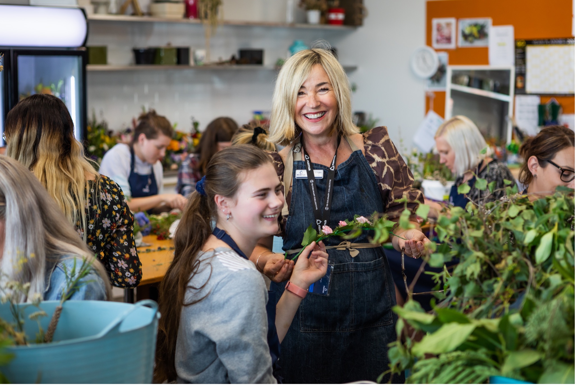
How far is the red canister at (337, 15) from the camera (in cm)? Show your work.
Endpoints: (327, 16), (344, 16)
Real size ~ 20.3 cm
Size in the image = 344 - 327 = 17 px
Focal length ~ 570 px
Distance from the camera = focal length * real size / size in the image = 570 * 20.3 / 17 = 680.6 cm
